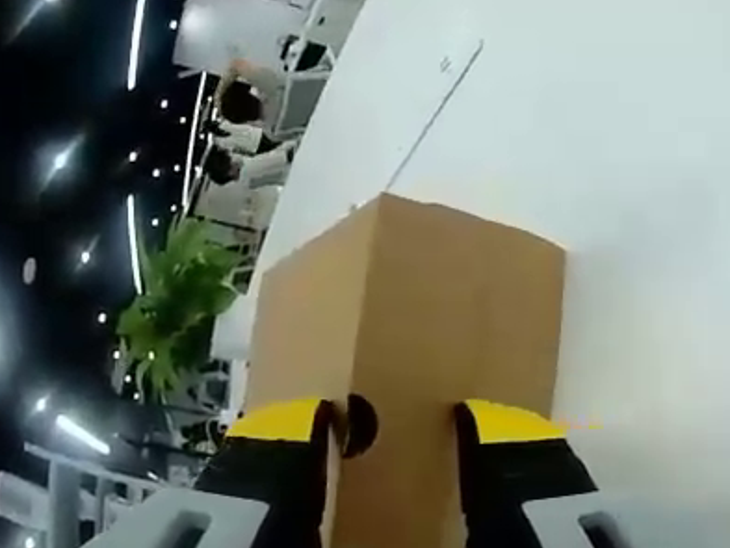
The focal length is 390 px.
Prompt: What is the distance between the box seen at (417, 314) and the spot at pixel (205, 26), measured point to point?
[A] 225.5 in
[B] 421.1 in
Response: [A]

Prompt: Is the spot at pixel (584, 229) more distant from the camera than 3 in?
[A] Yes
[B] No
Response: [A]

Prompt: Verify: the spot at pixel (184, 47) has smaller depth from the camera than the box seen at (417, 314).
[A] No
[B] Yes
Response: [A]

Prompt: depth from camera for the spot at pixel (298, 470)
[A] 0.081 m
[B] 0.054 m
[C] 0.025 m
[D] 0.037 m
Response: [A]

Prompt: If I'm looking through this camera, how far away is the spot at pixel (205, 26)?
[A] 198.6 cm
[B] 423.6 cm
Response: [B]

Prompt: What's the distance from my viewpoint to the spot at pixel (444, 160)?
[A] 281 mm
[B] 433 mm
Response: [A]

